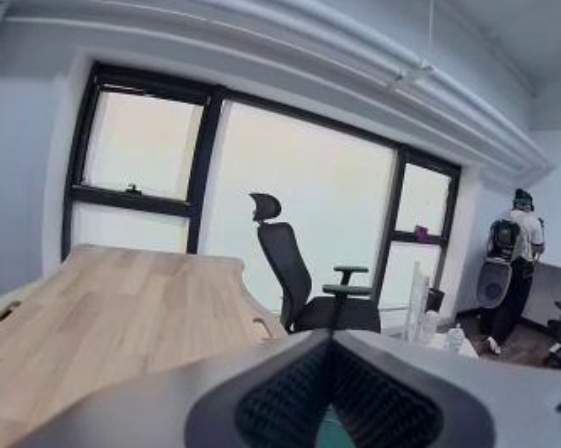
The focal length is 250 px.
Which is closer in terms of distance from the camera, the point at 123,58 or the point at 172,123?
the point at 123,58

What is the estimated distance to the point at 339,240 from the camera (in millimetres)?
2273

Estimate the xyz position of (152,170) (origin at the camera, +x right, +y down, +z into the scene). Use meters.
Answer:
(-0.949, -0.377, 1.801)

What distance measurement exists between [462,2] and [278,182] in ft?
8.582

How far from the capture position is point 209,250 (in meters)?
2.003

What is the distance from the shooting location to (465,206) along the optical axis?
7.904 ft

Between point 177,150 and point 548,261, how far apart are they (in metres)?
3.798

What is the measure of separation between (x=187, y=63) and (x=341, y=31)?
0.961 meters

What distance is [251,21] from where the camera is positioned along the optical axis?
118.8 centimetres

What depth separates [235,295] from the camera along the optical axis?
880 millimetres

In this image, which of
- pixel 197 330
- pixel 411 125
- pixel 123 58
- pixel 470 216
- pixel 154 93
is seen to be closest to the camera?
pixel 197 330

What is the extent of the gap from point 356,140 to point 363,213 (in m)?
0.686

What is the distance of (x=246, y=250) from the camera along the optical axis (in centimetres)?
207.2

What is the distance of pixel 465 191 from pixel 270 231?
238.7cm

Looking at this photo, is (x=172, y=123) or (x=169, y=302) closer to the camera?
(x=169, y=302)

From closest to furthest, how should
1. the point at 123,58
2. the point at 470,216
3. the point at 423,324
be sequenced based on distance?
the point at 423,324
the point at 123,58
the point at 470,216

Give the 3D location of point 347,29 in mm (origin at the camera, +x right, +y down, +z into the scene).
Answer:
(322, -1044, 1105)

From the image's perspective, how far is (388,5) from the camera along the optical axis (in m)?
1.538

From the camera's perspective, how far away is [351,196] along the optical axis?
2.233 meters

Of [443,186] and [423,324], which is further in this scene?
[443,186]

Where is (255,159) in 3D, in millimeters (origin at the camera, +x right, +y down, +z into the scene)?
(-205, -507, 1968)

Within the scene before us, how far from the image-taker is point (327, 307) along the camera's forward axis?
162.3 cm

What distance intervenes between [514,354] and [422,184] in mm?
2163
